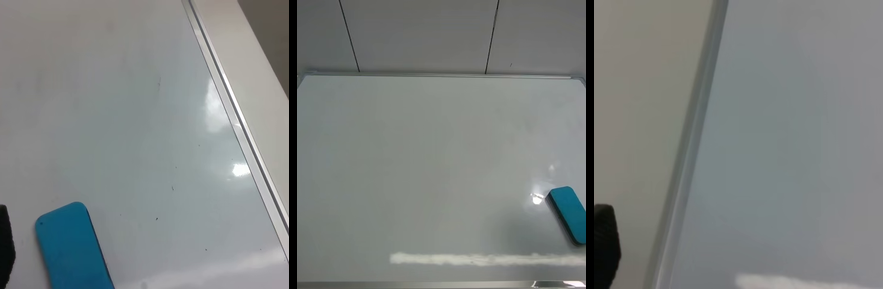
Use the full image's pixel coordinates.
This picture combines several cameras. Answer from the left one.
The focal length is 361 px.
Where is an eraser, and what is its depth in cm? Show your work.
Position in the image: (73, 246)
Opposite edges: (44, 262), (99, 243)
Apparent size = √((99 - 44)² + (262 - 243)²) = 58 px
True size ≈ 5.2 cm
Distance from the camera = focal length × true size / apparent size = 361 × 5.2 / 58 = 32.4 cm
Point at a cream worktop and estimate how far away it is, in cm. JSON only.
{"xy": [271, 102], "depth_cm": 43.5}
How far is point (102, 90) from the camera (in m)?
0.463
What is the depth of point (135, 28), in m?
0.532
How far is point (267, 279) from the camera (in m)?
0.318
